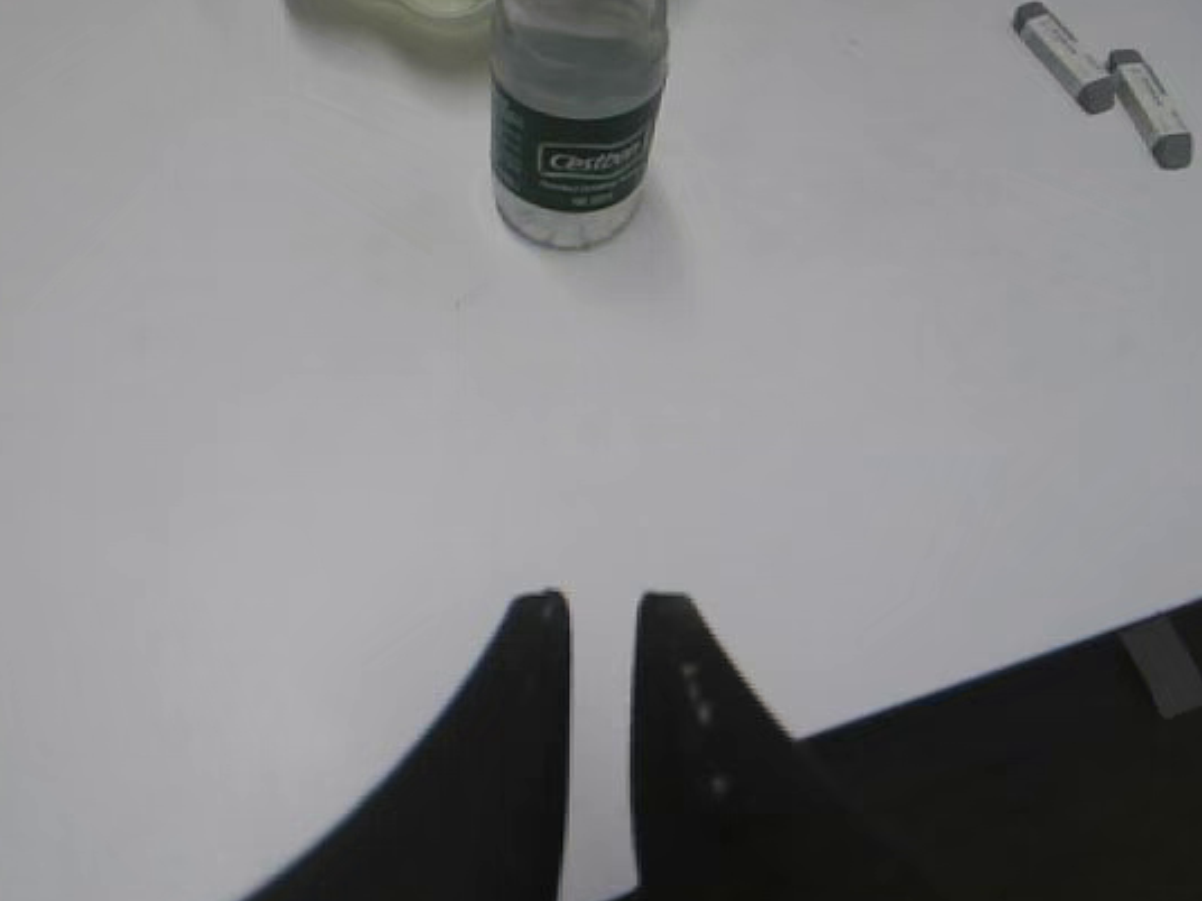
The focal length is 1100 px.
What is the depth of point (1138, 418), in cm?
42.3
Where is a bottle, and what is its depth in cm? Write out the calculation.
Pixel: (579, 39)
Opposite edges: (492, 64), (664, 64)
Size in the image = 664 − 492 = 172 px
Physical size ≈ 5.8 cm
Depth = focal length × physical size / size in the image = 1100 × 5.8 / 172 = 37.1 cm
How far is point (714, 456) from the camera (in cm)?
39.8
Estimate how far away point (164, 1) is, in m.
0.49
